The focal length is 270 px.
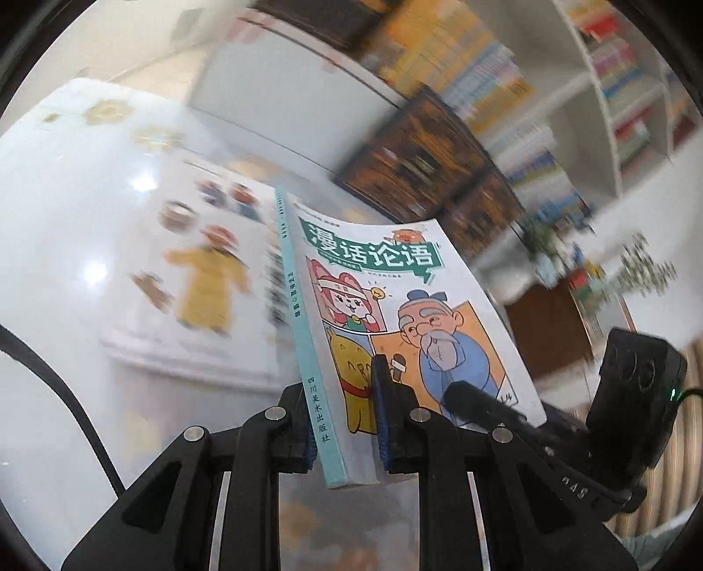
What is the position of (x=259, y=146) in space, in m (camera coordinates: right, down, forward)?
(-0.140, -0.229, 0.362)

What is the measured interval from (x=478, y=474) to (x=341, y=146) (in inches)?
18.57

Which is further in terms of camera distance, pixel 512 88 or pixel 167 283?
pixel 512 88

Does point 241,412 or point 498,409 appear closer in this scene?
point 498,409

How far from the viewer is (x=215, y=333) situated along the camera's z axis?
196mm

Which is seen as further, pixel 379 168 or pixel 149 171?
pixel 379 168

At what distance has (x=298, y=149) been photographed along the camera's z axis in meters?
0.41

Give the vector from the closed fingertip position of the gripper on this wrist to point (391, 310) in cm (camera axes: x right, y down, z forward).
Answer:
(2.8, -2.3, 4.5)

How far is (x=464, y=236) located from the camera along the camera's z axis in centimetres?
56.5

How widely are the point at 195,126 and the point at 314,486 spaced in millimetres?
462

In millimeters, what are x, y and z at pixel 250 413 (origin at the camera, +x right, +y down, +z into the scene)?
(-77, 94, 185)

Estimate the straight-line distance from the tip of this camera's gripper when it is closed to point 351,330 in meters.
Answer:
0.02

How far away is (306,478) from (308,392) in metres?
0.15

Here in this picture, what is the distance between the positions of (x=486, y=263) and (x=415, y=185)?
0.44 m

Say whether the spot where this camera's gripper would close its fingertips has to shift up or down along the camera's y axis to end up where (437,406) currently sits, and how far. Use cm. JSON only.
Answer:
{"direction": "down", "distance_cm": 3.1}

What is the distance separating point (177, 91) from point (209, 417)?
0.46 m

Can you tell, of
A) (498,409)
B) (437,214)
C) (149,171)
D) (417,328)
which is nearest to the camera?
(498,409)

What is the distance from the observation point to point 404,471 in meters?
0.07

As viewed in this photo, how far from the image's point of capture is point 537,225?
0.60 metres

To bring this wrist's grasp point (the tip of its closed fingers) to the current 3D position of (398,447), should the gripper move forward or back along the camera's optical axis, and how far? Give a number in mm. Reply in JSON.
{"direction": "back", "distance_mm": 61}

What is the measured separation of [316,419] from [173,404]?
136 mm

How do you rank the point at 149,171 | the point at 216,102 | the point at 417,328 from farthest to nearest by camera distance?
the point at 216,102
the point at 149,171
the point at 417,328

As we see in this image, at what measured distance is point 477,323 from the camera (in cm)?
18.0

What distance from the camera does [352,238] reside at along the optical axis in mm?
208

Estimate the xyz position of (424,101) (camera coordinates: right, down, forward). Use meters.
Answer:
(0.116, -0.294, 0.326)

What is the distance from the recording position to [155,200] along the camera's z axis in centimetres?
20.7

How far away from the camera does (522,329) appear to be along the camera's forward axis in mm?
738
